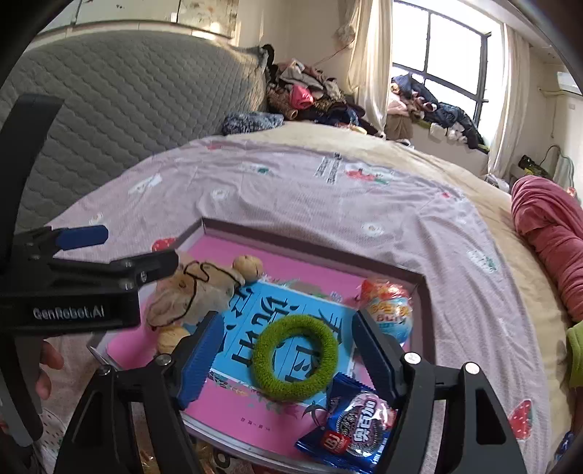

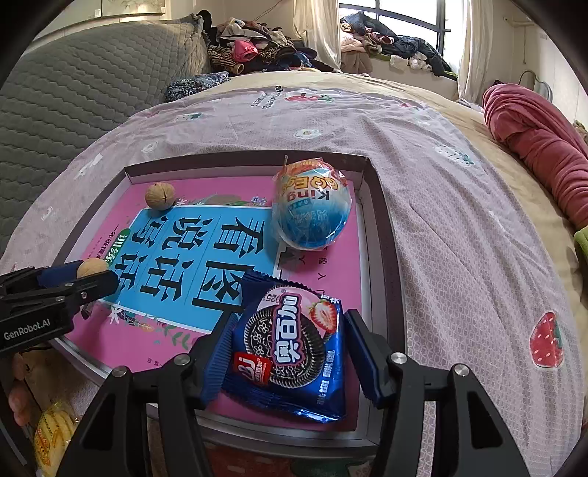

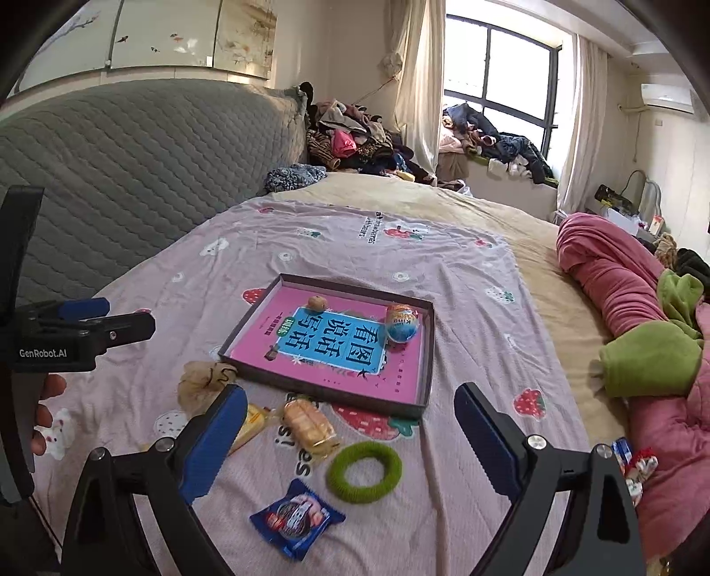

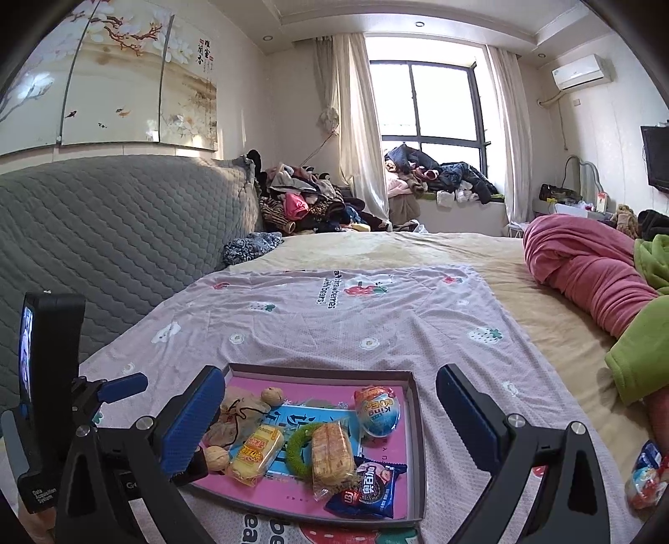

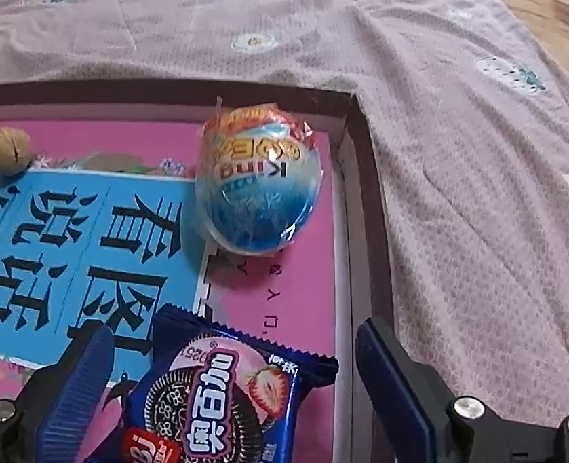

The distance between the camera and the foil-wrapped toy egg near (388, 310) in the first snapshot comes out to 0.17 m.
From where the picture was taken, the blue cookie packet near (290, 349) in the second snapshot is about 0.09 m away.
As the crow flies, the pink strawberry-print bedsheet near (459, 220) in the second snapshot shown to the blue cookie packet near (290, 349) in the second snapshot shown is 0.20 m.
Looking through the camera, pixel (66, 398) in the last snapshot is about 0.08 m away.
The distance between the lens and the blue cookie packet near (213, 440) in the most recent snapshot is 0.11 m.
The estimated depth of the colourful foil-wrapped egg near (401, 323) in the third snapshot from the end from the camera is 0.41 m.
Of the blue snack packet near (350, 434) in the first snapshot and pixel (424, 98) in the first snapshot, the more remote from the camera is pixel (424, 98) in the first snapshot.
